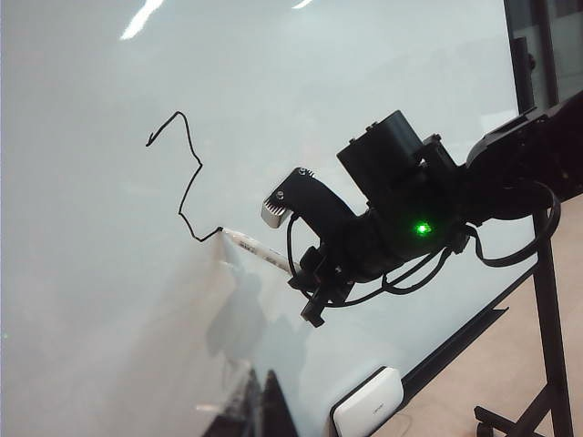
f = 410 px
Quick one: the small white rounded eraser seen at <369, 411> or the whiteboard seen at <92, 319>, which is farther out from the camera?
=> The small white rounded eraser.
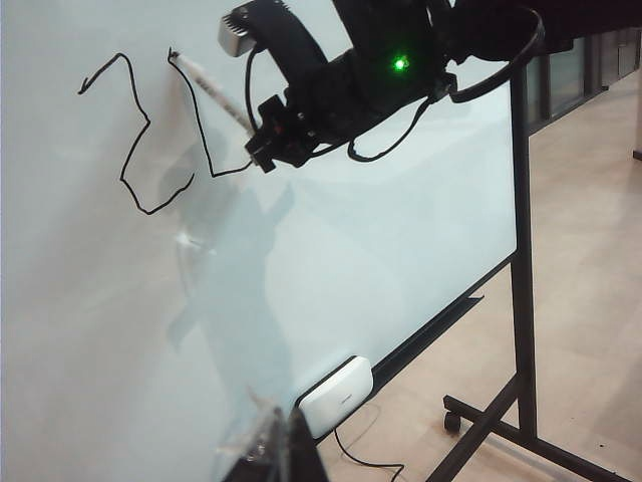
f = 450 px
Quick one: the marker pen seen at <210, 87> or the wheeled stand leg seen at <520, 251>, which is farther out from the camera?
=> The wheeled stand leg.
